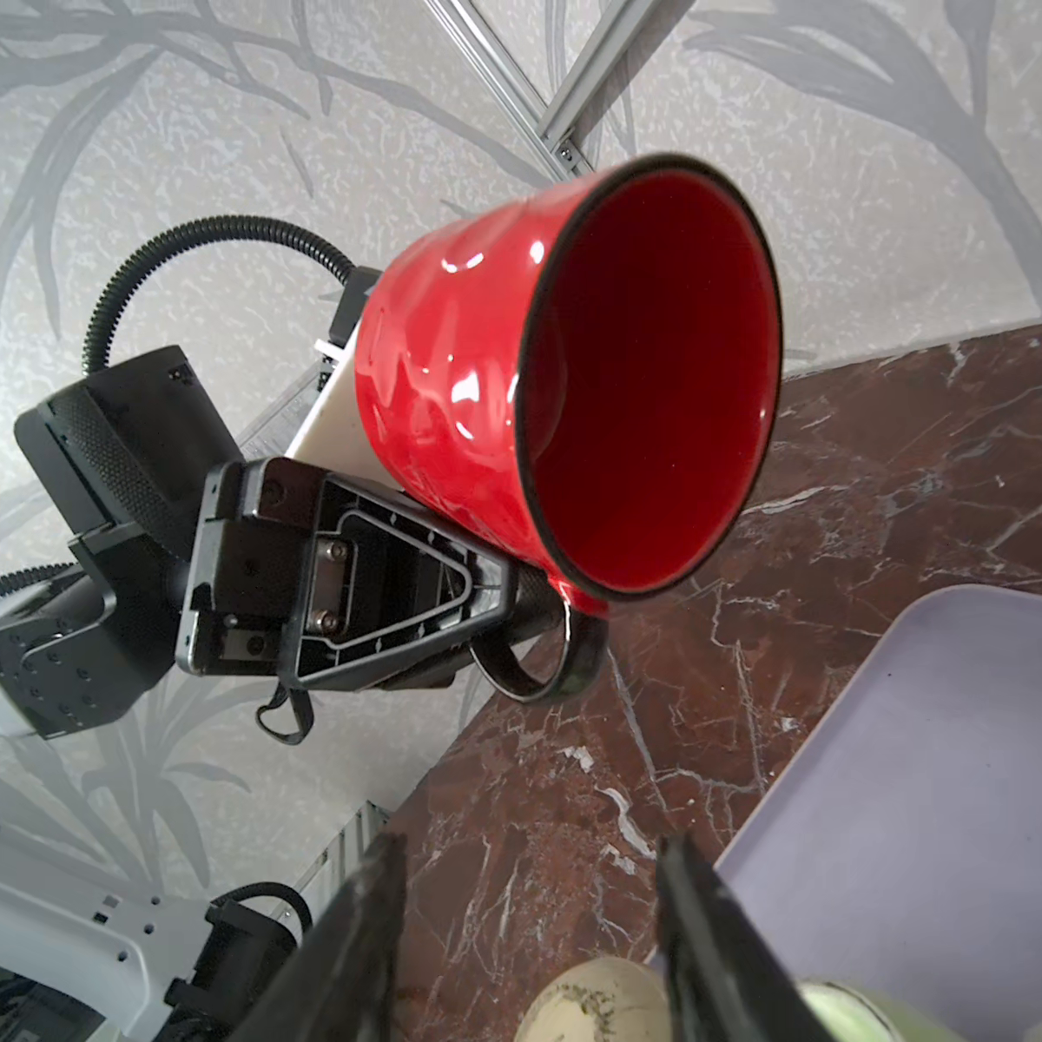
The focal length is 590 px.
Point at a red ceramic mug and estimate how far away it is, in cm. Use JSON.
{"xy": [518, 323], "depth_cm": 10.4}
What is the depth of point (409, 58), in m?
0.69
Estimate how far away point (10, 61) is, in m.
0.58
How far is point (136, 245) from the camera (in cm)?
63.0
